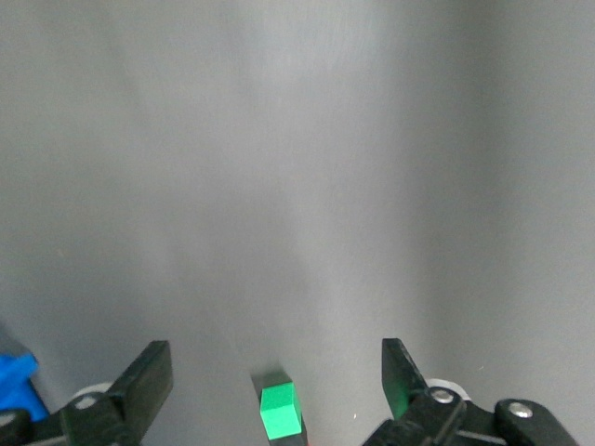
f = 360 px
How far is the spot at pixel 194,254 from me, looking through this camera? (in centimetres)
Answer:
35.5
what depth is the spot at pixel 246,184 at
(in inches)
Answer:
13.4
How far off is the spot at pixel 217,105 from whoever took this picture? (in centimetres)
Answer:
32.1
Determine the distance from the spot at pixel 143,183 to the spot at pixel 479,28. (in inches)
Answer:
13.0
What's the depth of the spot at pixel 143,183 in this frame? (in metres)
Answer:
0.336
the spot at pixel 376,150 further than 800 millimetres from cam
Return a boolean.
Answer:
False
